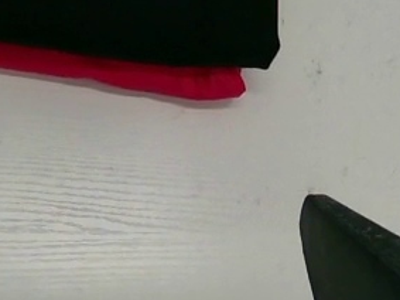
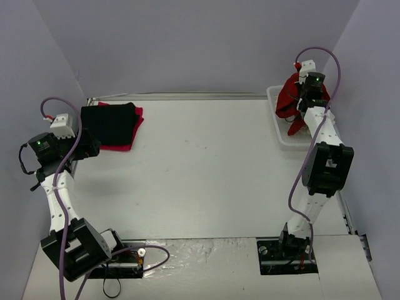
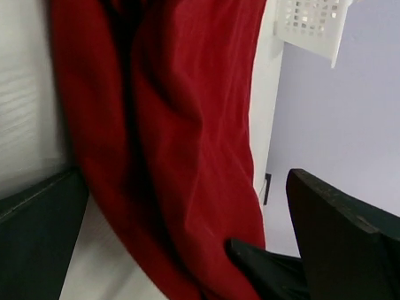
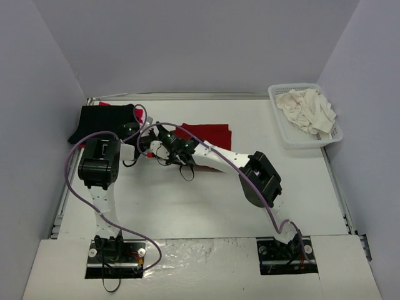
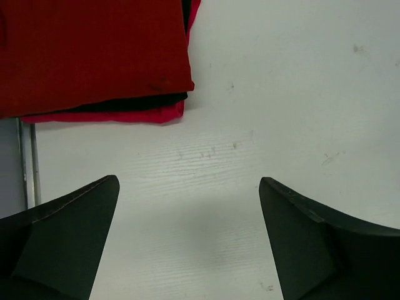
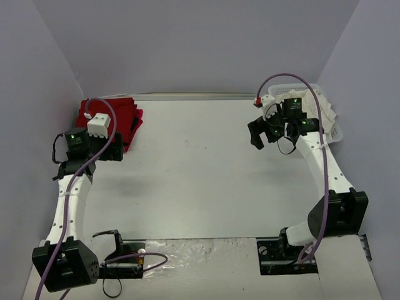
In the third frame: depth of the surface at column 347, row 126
The surface at column 347, row 126 sits about 81.6 centimetres away.
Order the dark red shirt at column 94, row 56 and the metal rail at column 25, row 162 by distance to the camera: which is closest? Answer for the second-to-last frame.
The closer one is the dark red shirt.
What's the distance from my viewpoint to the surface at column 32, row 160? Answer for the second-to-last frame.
About 34.7 centimetres.
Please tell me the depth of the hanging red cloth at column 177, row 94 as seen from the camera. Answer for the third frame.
That's 12.8 centimetres.
